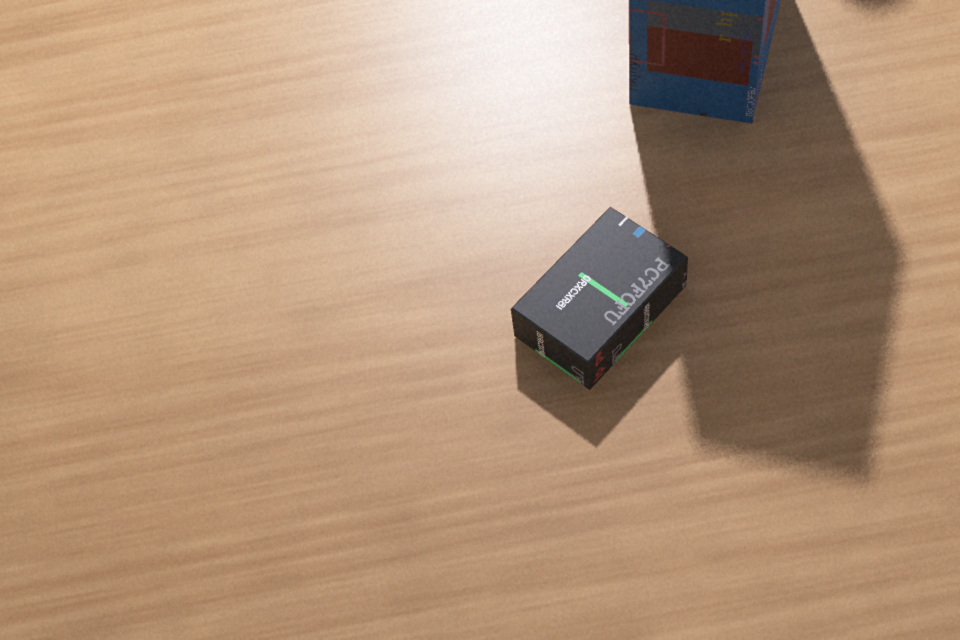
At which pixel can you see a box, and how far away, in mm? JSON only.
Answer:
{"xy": [599, 297], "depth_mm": 687}

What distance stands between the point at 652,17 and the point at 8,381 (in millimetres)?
352

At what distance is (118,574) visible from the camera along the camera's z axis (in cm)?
66.7

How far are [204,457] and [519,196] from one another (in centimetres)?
20.1

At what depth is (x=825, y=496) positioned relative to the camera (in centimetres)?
65.7

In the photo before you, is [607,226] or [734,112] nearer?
[607,226]

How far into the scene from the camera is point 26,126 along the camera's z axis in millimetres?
804

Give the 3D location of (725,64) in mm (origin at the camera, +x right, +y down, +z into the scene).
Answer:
(118, -123, 729)

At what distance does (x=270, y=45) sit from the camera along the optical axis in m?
0.82

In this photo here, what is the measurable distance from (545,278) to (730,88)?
0.462ft

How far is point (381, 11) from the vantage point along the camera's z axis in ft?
2.70

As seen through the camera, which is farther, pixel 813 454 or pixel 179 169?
pixel 179 169

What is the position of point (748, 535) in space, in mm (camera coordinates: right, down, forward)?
(115, 93, 651)

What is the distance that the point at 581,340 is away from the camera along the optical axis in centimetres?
67.7

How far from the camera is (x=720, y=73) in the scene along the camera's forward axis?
735mm

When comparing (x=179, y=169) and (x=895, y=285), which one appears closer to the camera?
(x=895, y=285)

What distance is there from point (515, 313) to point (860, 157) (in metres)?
0.20

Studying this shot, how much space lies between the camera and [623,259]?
696 mm
